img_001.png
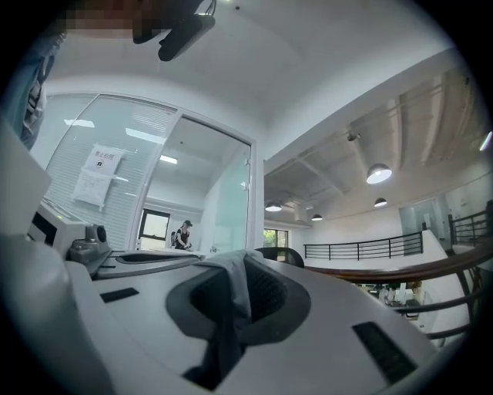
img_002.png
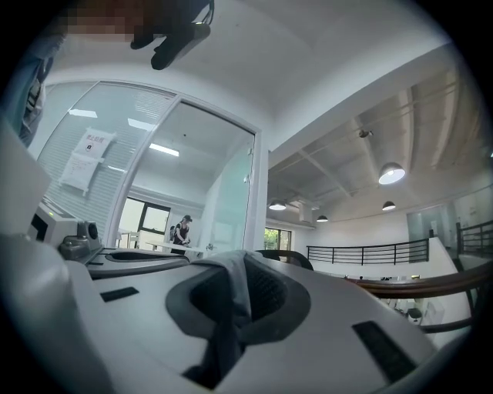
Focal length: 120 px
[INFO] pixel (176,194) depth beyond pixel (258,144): 2.0m.
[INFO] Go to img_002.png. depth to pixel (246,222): 0.9m.
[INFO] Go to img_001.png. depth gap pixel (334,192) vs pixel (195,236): 1.1m.
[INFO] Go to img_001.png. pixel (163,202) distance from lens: 3.0m.
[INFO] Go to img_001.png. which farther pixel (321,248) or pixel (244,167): Pixel (321,248).
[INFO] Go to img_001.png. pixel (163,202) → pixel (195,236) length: 1.4m.
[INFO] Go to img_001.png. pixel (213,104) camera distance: 1.2m.
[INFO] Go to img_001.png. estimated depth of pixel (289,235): 5.9m.
